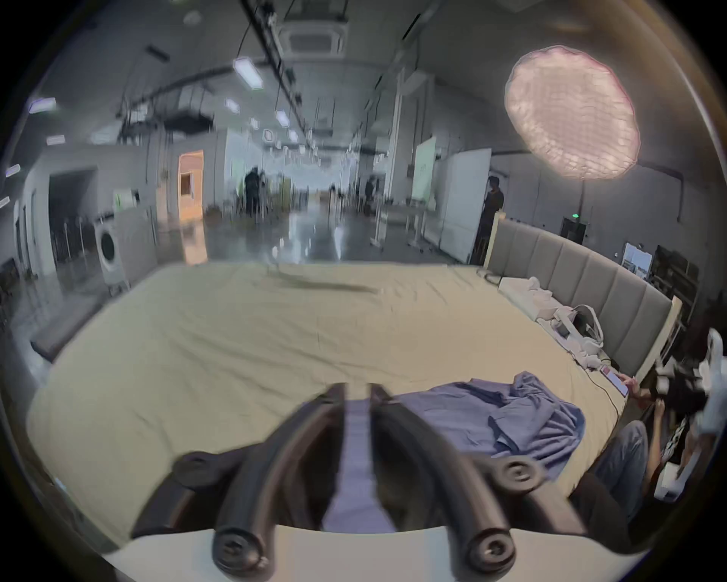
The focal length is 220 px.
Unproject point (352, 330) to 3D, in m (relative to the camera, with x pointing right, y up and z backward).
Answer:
(-0.029, -0.097, -0.530)

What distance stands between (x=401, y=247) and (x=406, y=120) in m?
4.16

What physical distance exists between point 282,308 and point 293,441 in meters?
0.56

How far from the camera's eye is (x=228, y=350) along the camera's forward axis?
0.40 meters

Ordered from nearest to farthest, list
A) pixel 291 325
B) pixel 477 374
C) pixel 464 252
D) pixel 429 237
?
pixel 477 374, pixel 291 325, pixel 464 252, pixel 429 237

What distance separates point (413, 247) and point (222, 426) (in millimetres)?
3607

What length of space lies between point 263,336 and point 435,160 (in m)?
4.57

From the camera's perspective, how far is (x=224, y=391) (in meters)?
0.30

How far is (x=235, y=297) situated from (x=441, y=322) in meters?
0.64

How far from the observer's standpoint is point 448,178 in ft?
10.60

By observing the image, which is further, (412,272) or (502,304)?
(412,272)

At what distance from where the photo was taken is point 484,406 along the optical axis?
0.34 metres

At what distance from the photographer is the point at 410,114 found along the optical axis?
4.52 meters

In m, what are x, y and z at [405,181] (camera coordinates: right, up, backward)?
(1.139, 3.005, -5.305)

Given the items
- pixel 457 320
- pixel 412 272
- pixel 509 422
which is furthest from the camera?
pixel 412 272

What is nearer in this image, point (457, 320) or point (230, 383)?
point (230, 383)

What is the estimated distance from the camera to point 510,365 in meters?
0.46

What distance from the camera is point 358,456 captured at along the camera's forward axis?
247mm

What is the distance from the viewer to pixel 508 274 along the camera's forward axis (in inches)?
41.88

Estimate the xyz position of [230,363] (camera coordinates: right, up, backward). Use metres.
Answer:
(-0.270, -0.145, -0.366)

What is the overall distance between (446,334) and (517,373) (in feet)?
0.74

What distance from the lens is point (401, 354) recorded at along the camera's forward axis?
0.47m

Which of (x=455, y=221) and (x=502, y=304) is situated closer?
(x=502, y=304)
